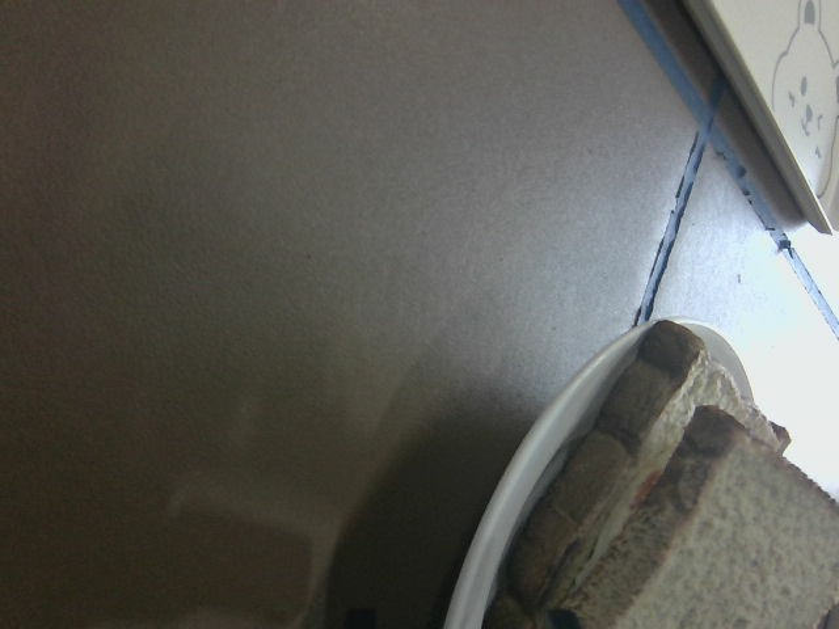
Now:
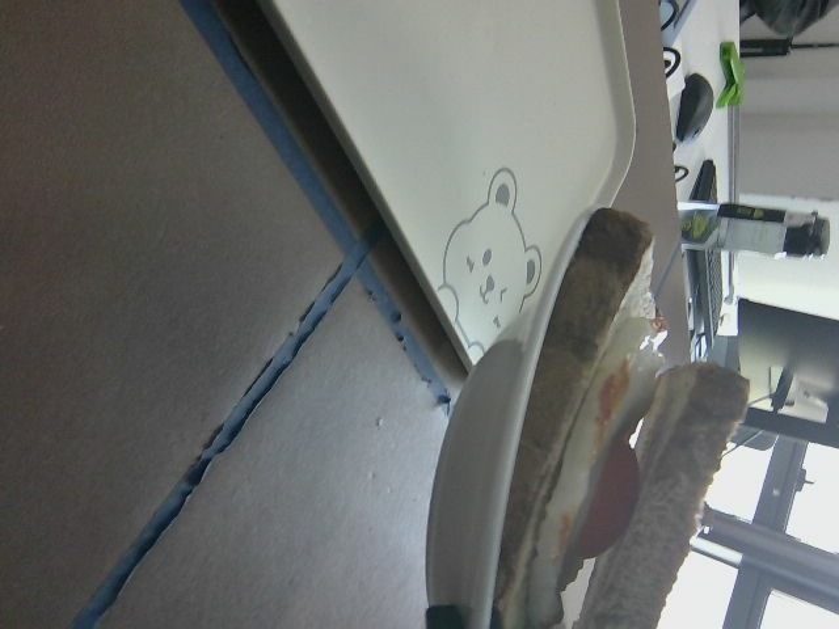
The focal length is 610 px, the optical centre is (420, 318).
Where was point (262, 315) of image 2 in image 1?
[652, 200]
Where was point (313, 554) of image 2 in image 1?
hidden
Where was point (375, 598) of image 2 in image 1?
hidden
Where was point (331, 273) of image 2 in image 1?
[691, 144]
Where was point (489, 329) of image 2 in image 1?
[813, 162]
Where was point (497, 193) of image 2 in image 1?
[805, 12]
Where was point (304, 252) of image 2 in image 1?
[671, 130]
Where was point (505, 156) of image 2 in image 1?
out of view
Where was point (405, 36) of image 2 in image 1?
out of view
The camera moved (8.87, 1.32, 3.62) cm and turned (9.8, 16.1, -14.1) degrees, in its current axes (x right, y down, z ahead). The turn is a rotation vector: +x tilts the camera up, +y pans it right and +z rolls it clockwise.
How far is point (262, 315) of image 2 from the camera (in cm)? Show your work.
In image 1: (652, 200)
Lens distortion: small
With the camera's turn undone = (652, 200) rotated by (-9.8, -16.1, 14.1) degrees = (478, 345)
Shift in x = 478 − 262 = 216 px
Pixels from centre = 478 − 420 = 58 px
Depth = (focal length × move right − pixels from centre × move ahead) ÷ shift = (610 × 8.87 − 58 × 3.62) ÷ 216 = (5410.7 − 209.96) ÷ 216 = 5200.74 ÷ 216 = 24.1 cm
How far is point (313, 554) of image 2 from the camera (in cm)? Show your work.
In image 1: hidden, so can't triangulate
Estimated depth ≈ 29.5 cm
